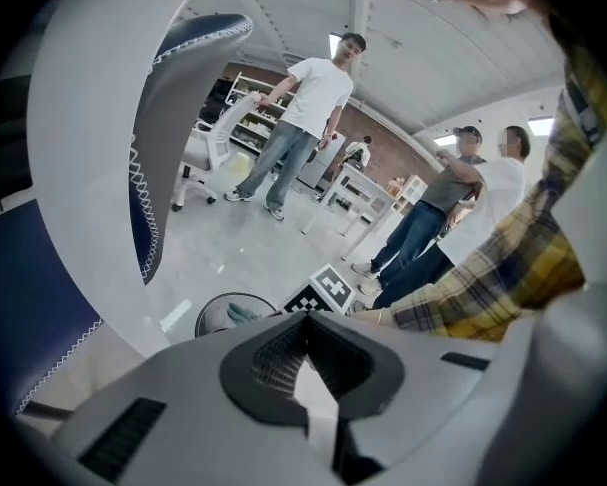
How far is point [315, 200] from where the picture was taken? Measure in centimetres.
Roughly 287.0 centimetres.
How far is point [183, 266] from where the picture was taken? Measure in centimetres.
Roughly 60.5 centimetres.
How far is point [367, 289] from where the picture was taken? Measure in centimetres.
Roughly 135.7 centimetres.
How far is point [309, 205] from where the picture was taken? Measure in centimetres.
Roughly 240.7 centimetres.
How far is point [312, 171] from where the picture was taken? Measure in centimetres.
Roughly 347.0 centimetres.
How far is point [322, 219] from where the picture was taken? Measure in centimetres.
Roughly 219.3 centimetres.
